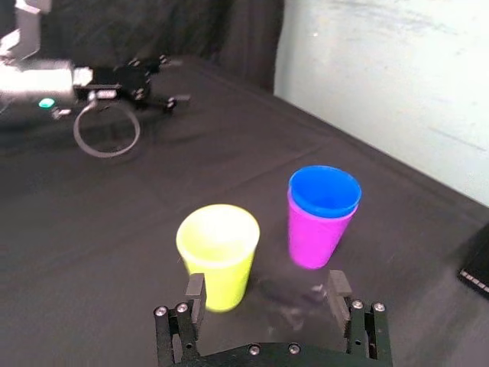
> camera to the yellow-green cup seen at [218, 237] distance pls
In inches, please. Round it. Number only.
10
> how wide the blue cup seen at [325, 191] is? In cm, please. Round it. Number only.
6
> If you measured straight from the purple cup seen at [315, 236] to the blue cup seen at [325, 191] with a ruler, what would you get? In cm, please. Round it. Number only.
5
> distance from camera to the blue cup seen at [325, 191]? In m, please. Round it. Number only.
0.30
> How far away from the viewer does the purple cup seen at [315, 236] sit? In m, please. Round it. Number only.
0.27
